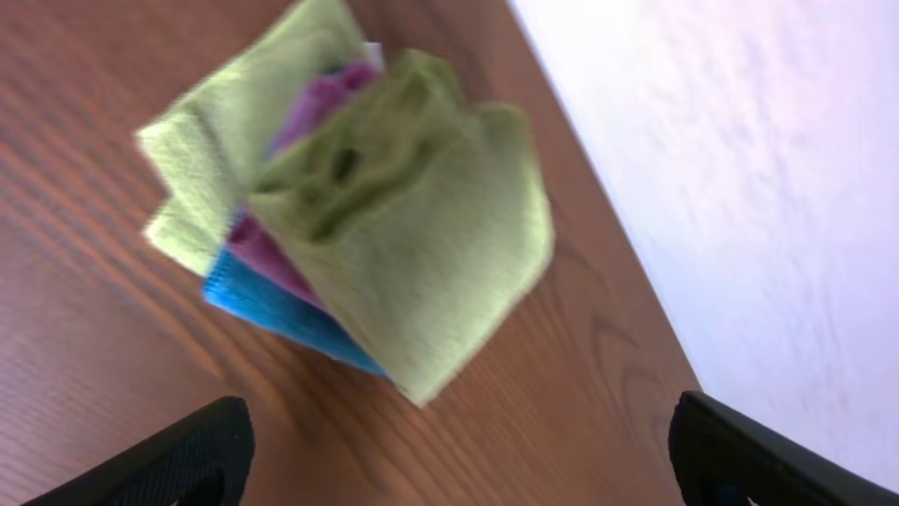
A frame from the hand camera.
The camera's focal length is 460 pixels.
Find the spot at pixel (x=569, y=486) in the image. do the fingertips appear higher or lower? higher
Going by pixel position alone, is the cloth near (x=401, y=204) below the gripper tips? no
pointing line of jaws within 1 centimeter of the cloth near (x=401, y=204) no
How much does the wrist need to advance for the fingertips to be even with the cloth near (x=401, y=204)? about 122 millimeters
